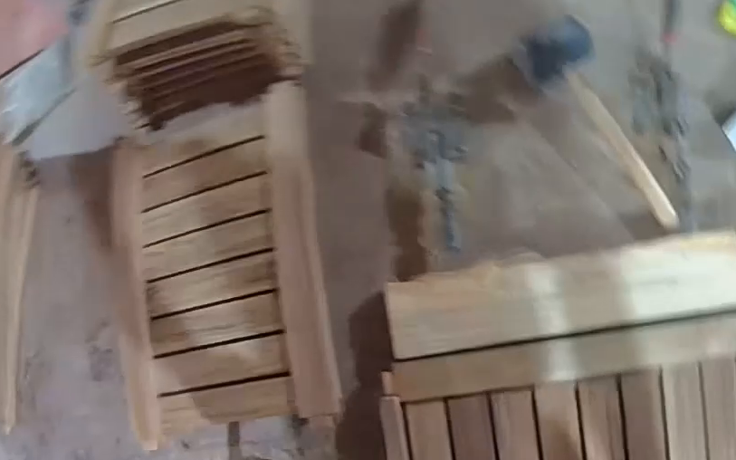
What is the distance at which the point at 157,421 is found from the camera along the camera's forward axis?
707 mm

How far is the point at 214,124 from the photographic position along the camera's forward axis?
772 mm

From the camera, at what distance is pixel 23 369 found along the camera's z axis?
846mm

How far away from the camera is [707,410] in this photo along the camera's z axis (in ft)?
1.791

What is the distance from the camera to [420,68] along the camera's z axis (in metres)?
0.731

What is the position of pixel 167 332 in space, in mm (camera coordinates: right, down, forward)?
(-274, 123, 711)

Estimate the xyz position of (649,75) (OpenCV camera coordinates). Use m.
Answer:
(0.345, -0.217, 0.639)

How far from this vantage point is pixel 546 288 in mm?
611

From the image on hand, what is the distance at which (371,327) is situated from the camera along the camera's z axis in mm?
681

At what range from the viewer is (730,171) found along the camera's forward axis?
61.7 cm

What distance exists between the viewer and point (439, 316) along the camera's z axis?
636mm

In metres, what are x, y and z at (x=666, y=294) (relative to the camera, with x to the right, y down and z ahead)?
(0.336, 0.064, 0.568)
